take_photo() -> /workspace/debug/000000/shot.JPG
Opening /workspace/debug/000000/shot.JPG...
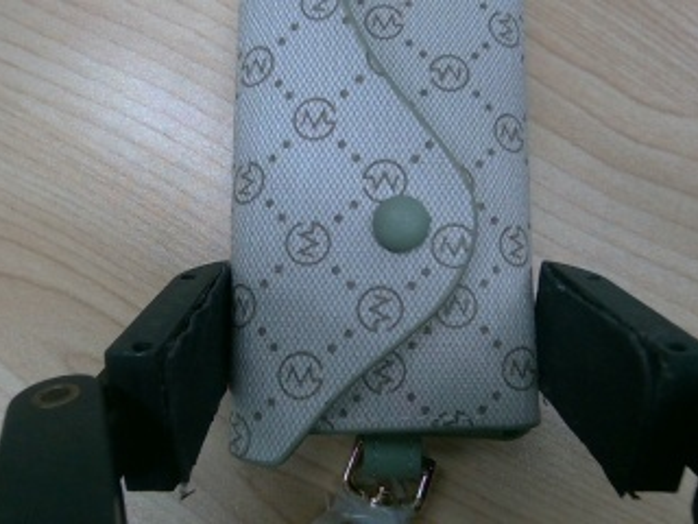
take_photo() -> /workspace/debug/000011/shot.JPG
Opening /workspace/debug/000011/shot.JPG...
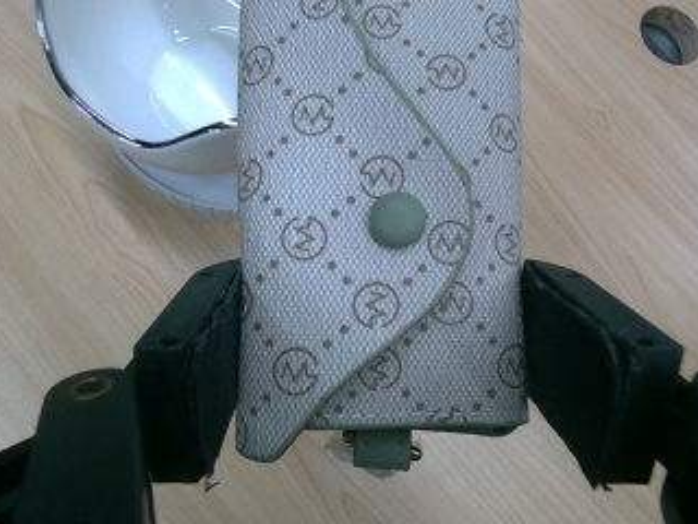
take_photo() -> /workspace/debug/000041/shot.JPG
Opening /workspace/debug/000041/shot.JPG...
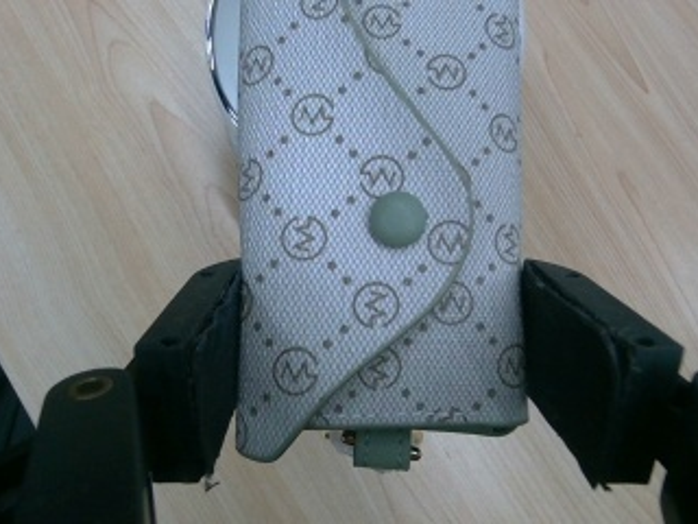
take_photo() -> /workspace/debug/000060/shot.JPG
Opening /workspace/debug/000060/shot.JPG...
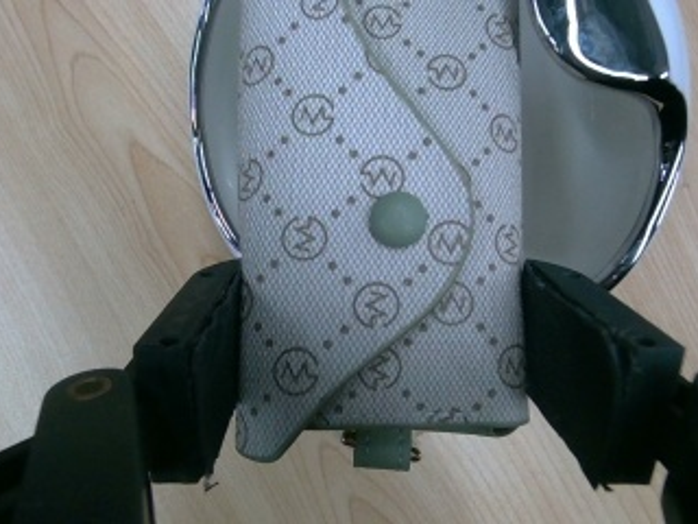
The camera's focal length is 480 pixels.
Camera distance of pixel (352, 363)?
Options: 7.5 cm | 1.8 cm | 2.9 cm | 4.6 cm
7.5 cm

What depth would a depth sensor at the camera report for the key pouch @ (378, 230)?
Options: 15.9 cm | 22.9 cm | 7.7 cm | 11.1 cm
7.7 cm

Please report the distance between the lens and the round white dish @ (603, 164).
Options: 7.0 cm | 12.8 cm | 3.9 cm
12.8 cm

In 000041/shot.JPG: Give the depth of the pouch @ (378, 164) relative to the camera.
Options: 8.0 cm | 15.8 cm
8.0 cm

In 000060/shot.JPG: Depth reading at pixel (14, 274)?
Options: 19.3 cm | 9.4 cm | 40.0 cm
19.3 cm

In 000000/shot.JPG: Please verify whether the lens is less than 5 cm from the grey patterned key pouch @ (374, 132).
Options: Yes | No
No

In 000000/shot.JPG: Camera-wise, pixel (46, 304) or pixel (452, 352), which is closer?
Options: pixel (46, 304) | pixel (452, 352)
pixel (452, 352)

